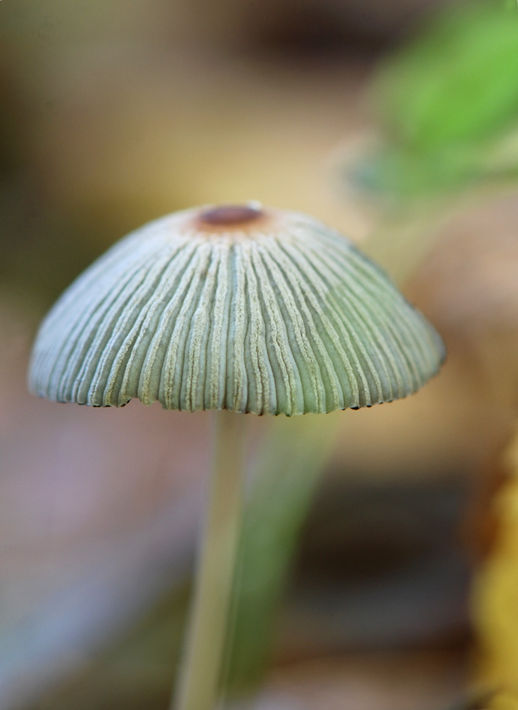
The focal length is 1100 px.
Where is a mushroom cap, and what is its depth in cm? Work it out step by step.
Position in the image: (233, 320)
Endpoints: (43, 323), (428, 323)
Size in the image = 428 − 43 = 385 px
Physical size ≈ 1.9 cm
Depth = focal length × physical size / size in the image = 1100 × 1.9 / 385 = 5.4 cm
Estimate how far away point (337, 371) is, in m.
0.05
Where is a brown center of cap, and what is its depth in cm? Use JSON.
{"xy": [230, 215], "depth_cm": 5.9}
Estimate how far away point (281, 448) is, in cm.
8.1
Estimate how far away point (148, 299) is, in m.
0.06
